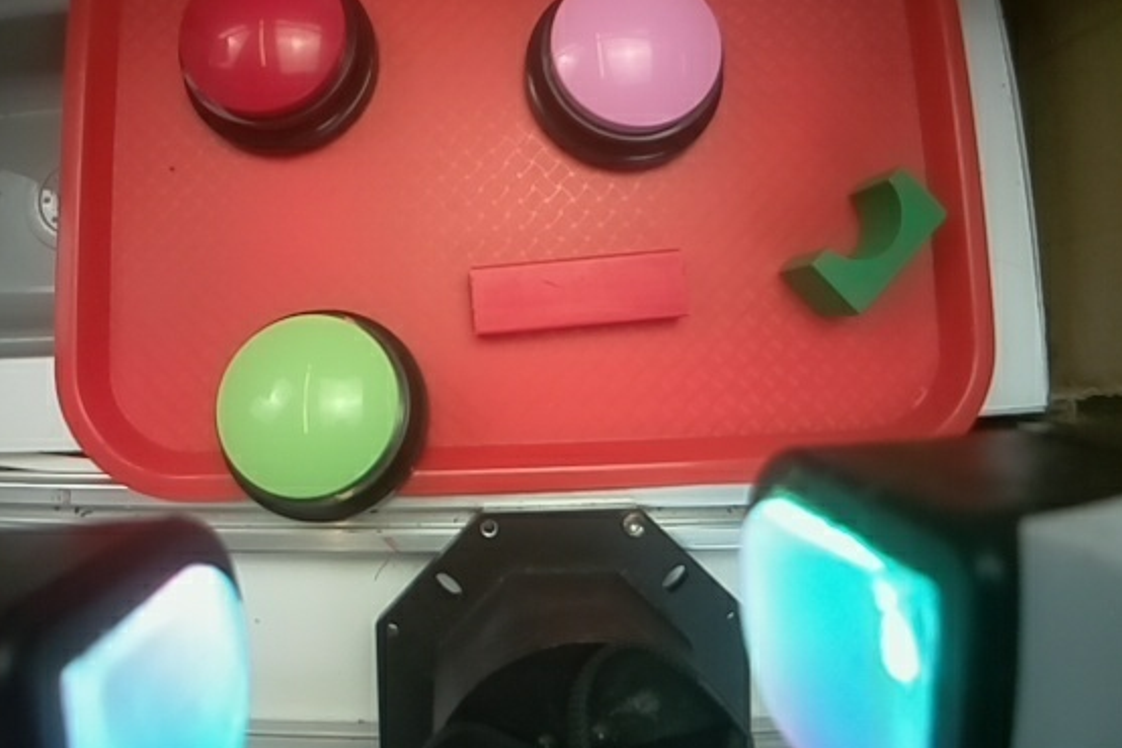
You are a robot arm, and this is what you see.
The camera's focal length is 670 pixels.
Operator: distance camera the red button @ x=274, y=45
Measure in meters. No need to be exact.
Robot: 0.27 m
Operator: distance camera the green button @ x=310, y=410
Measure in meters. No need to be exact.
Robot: 0.24 m
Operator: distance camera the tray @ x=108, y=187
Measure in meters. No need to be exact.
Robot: 0.30 m
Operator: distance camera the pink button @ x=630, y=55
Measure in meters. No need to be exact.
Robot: 0.27 m
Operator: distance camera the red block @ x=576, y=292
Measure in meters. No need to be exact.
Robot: 0.29 m
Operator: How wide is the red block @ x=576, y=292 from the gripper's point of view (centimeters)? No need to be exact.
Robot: 3 cm
